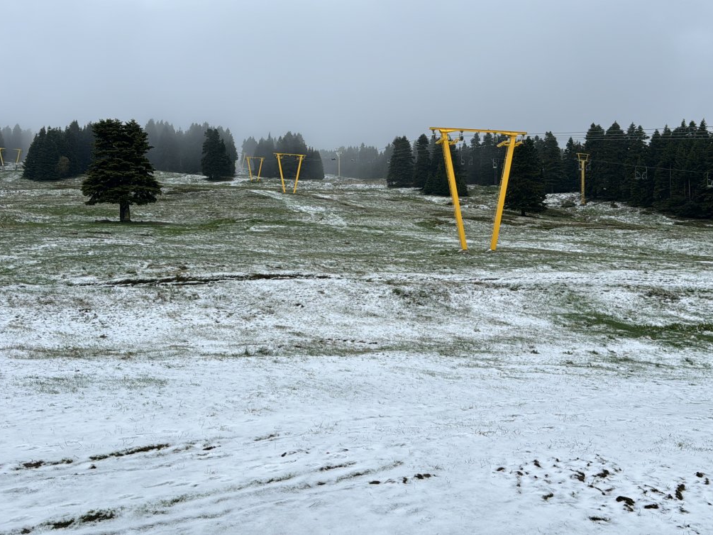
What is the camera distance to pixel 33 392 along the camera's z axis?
31.5 feet

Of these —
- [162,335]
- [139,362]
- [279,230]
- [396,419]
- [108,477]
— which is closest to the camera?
[108,477]

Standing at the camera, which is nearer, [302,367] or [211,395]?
[211,395]

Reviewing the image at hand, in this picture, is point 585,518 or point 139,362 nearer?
point 585,518

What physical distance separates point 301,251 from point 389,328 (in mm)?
17598

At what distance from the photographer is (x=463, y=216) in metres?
65.5

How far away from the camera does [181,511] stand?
5.39m

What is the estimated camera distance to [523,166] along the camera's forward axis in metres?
70.7

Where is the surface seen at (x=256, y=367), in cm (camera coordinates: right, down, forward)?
(-246, 248, 1239)

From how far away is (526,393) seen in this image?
10615 millimetres

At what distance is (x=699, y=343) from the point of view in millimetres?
16447

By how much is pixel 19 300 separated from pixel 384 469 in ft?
57.2

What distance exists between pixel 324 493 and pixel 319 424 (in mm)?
2503

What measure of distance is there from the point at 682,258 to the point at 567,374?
26390 mm

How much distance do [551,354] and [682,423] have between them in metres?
6.44

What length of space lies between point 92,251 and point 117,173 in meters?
16.3

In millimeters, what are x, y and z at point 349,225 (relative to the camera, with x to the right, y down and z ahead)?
(-692, -4503, 53492)

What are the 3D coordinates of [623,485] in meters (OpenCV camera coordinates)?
(3.28, 2.68, 5.82)

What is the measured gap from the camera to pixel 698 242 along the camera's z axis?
140 feet

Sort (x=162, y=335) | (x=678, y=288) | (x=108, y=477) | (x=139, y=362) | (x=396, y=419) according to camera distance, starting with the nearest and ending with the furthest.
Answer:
(x=108, y=477), (x=396, y=419), (x=139, y=362), (x=162, y=335), (x=678, y=288)

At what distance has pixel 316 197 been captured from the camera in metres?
80.5

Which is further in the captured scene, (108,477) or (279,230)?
(279,230)

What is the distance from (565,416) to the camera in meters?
8.86
